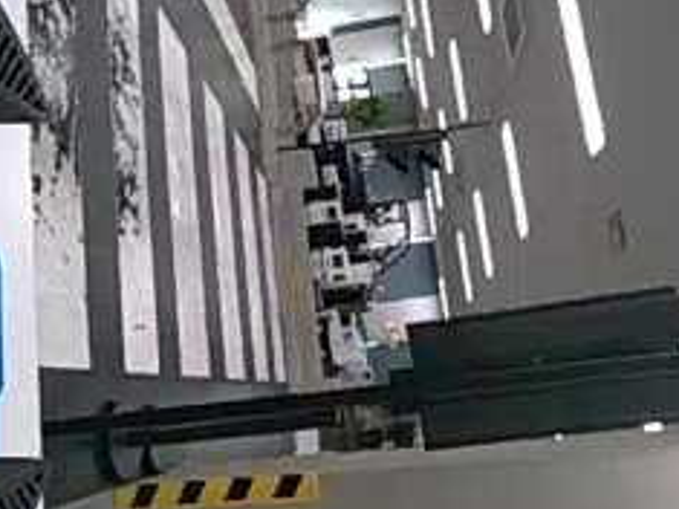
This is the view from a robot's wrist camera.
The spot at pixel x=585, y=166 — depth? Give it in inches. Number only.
196.3
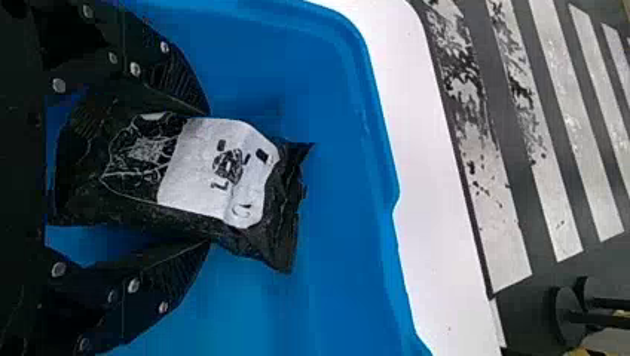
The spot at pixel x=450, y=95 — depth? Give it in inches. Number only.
68.9
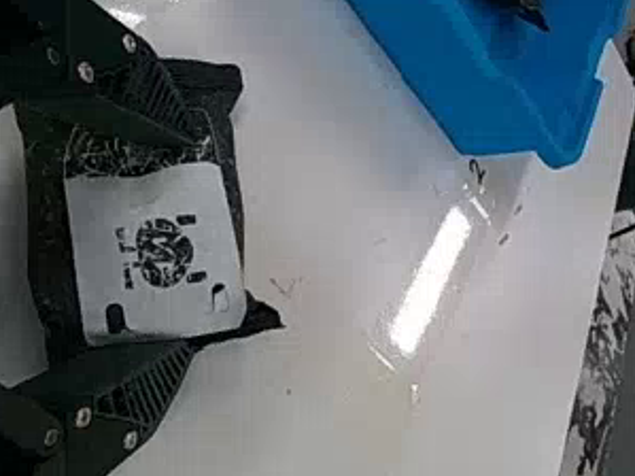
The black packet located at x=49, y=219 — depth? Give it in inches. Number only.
6.3
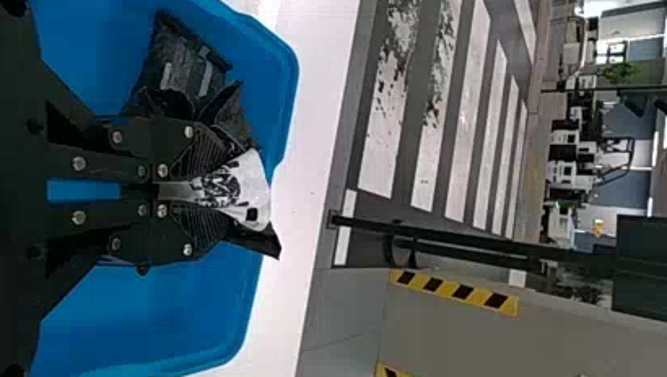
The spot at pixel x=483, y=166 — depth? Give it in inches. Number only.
161.2
